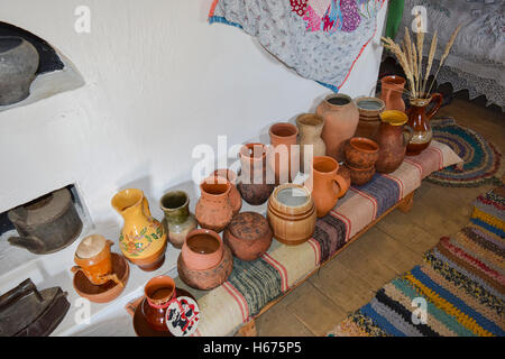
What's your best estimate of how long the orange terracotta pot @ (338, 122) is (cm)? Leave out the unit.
24
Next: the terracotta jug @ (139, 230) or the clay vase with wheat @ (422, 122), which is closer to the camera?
terracotta jug
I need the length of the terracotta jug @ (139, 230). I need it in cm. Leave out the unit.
25
